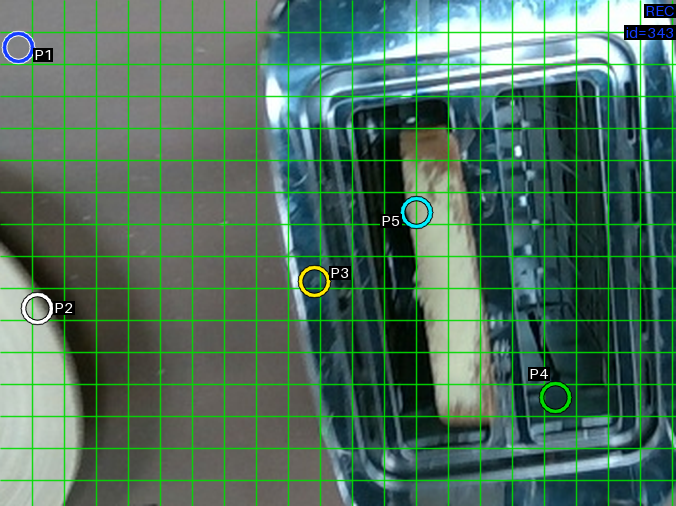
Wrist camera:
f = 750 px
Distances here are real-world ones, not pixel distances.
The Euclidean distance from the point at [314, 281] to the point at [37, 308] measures 242mm.
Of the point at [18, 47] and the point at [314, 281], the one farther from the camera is the point at [18, 47].
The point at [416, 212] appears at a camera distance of 244mm.
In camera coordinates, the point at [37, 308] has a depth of 462mm.
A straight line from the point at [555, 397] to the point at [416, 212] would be 127mm long.
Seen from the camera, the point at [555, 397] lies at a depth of 318mm.
